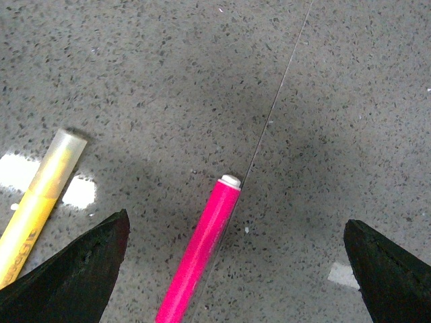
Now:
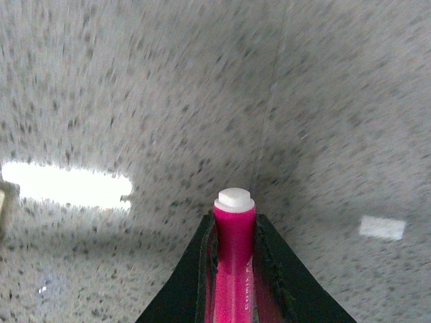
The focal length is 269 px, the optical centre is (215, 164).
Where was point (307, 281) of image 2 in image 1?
on the gripper
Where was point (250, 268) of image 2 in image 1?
on the gripper
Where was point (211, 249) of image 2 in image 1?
on the gripper
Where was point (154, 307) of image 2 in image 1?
on the gripper
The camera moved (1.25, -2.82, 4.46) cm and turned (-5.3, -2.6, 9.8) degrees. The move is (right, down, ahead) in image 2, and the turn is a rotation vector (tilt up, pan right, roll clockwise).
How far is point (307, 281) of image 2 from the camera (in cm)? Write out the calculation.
In image 1: it moves with the camera, so can't triangulate
Depth ≈ 6.8 cm
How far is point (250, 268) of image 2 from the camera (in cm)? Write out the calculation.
In image 1: it moves with the camera, so can't triangulate
Depth ≈ 9.6 cm
